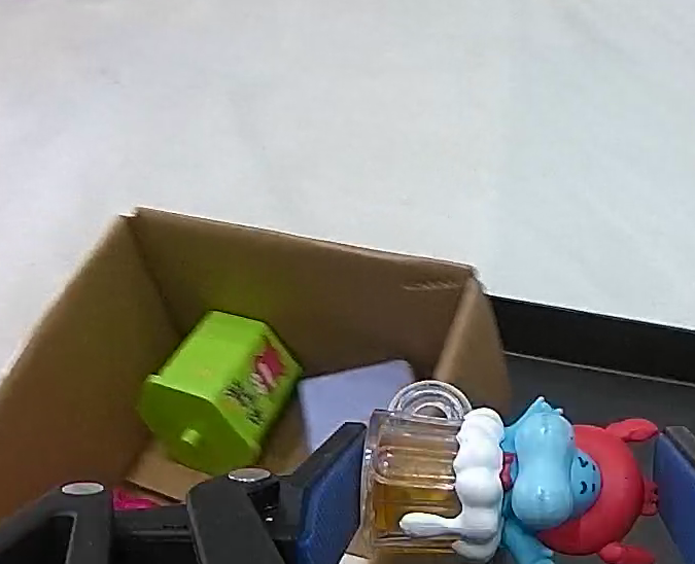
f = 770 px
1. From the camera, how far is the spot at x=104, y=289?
28.6 centimetres
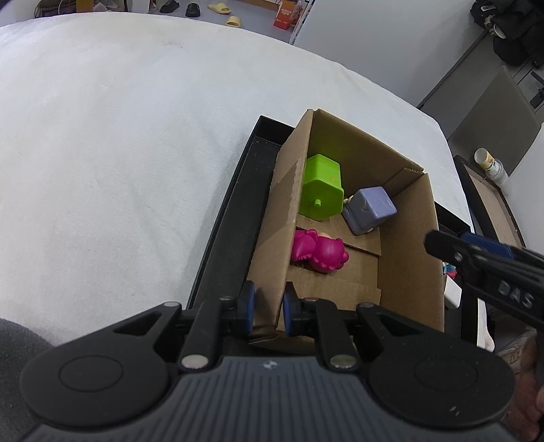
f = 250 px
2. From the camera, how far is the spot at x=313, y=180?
21.2 centimetres
